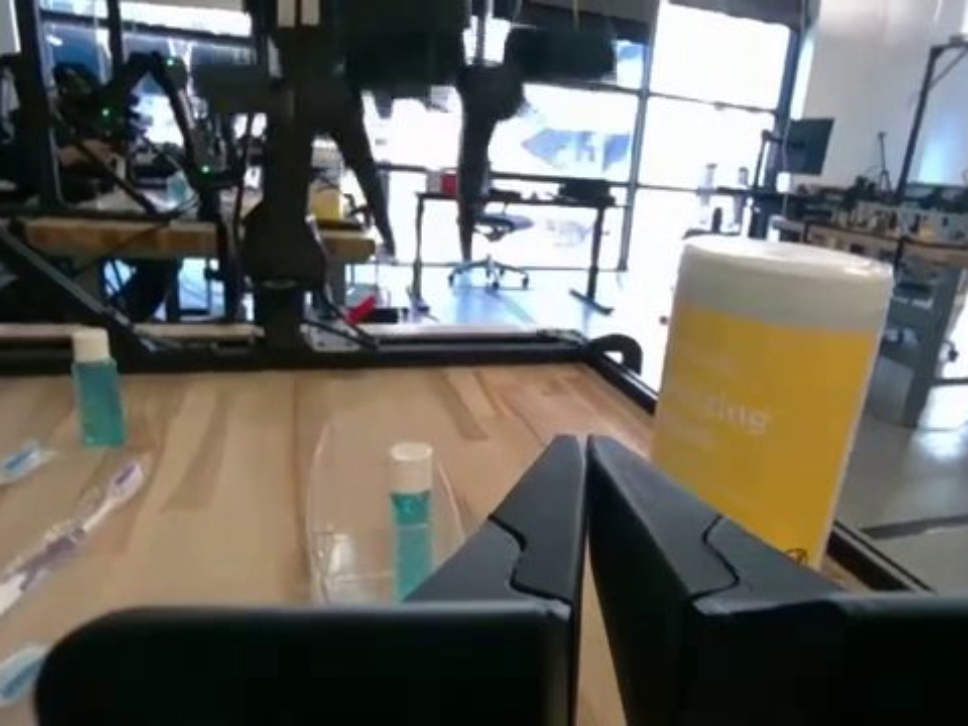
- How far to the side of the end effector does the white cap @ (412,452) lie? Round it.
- Approximately 7 cm to the left.
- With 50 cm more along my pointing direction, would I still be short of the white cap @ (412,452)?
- No
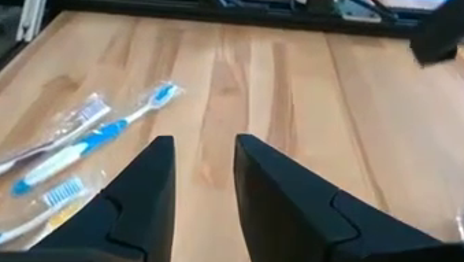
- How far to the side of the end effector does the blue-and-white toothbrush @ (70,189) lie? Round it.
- Approximately 8 cm to the left.
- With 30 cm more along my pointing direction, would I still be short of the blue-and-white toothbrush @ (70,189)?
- No
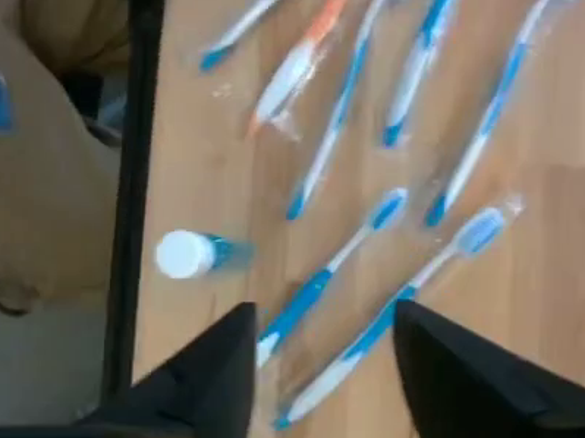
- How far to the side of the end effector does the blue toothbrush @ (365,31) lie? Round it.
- Approximately 4 cm to the right.
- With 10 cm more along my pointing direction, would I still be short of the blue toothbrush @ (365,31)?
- Yes
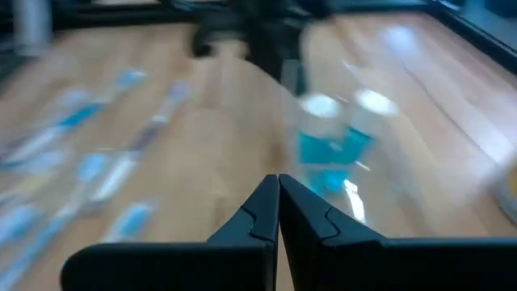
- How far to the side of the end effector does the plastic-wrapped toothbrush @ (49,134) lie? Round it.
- Approximately 25 cm to the left.
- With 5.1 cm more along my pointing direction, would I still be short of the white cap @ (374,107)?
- Yes
